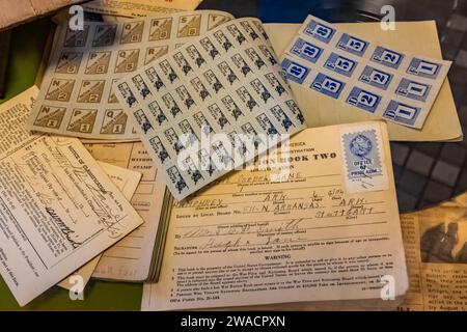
the sheet of ration stamps located at <104, 66> → pixel <415, 68> length: 0.179 m.
camera-to-sheet of ration stamps located at <104, 66> distance: 0.482 m.
the blue ration stamp located at <363, 100> depth from viewpoint: 0.468 m.
the open booklet located at <291, 229> depth from viewpoint: 0.438 m.
pixel <397, 256> z-depth: 0.426 m.
pixel <63, 109> camera distance: 0.472 m.
lens-to-pixel <415, 68> distance: 0.476 m.
